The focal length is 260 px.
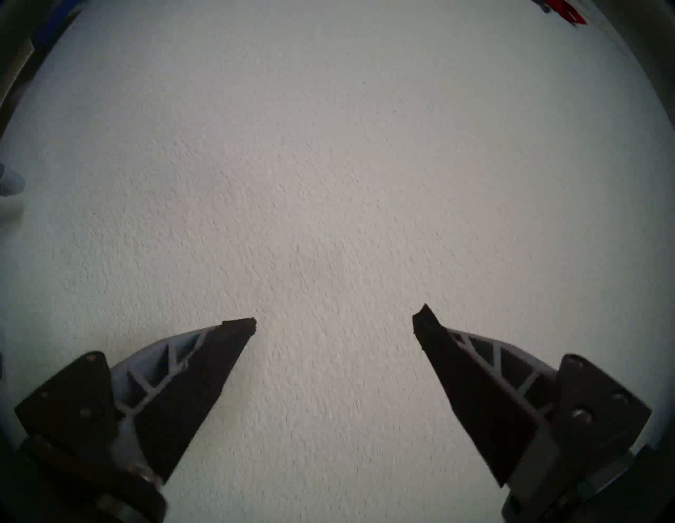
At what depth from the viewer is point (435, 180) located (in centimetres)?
23.6

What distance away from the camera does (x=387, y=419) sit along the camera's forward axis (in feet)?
0.611

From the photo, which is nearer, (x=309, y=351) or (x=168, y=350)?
(x=168, y=350)

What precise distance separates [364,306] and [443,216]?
11.1 centimetres

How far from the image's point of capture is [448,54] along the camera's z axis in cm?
28.0

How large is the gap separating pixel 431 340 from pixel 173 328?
0.174m

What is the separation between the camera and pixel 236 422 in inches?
6.65

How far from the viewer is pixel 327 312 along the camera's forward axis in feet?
0.641

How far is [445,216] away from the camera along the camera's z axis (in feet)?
0.754

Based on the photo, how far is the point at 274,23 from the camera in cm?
24.6

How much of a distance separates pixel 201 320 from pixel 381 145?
0.697 feet

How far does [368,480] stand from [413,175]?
0.260 m

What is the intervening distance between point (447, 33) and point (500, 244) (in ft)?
0.969

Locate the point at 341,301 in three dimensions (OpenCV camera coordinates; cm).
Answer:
(0.6, 3.6, 19.9)

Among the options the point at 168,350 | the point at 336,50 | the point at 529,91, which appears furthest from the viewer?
the point at 529,91

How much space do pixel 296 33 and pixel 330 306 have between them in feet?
0.947

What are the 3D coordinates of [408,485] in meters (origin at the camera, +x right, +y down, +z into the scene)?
(0.060, 0.187, 0.177)

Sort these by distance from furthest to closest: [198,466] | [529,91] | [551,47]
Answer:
[551,47]
[529,91]
[198,466]

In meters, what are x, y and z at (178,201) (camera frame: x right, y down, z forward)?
(-0.123, -0.043, 0.193)

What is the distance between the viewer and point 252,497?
0.158 m

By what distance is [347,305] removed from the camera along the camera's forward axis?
199 mm

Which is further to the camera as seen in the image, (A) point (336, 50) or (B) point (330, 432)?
(A) point (336, 50)

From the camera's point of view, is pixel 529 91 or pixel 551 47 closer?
pixel 529 91
